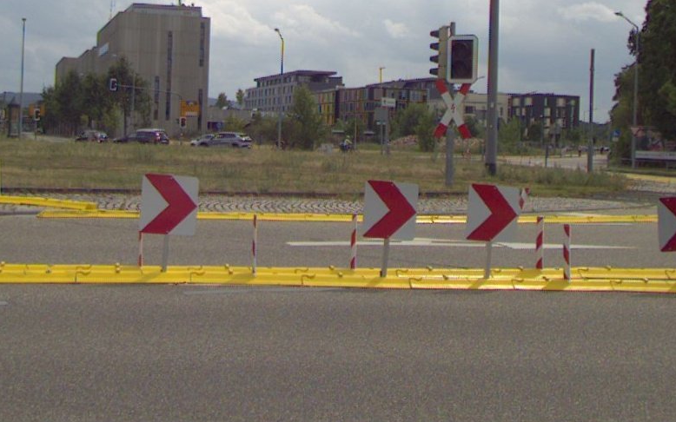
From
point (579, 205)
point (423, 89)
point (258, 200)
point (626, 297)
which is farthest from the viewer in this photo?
point (423, 89)

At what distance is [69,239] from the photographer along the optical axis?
9891mm

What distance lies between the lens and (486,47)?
88.4 ft

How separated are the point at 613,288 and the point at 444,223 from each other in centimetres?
474

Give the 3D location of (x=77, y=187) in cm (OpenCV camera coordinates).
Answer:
(-440, -37, 1406)

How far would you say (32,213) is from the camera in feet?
37.6

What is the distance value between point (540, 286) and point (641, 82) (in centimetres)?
6554

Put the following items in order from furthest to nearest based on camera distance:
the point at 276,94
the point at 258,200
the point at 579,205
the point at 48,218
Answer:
the point at 276,94 → the point at 579,205 → the point at 258,200 → the point at 48,218

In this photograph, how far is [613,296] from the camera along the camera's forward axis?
8294 mm

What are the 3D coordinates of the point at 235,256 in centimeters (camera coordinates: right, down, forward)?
(-111, 46, 911)

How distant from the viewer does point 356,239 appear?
785 cm

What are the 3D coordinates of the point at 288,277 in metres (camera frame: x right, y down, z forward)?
(-0.46, 0.56, 7.71)

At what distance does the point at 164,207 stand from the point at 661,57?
70767 millimetres

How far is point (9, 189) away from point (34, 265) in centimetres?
576

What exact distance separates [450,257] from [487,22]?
18233mm

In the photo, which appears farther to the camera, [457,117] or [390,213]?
[457,117]

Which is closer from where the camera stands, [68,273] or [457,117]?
[68,273]

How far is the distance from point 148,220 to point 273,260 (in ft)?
6.29

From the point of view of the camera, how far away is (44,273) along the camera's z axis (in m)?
7.32

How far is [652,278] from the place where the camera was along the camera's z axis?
904cm

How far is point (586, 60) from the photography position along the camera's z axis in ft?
94.8

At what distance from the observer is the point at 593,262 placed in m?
10.2
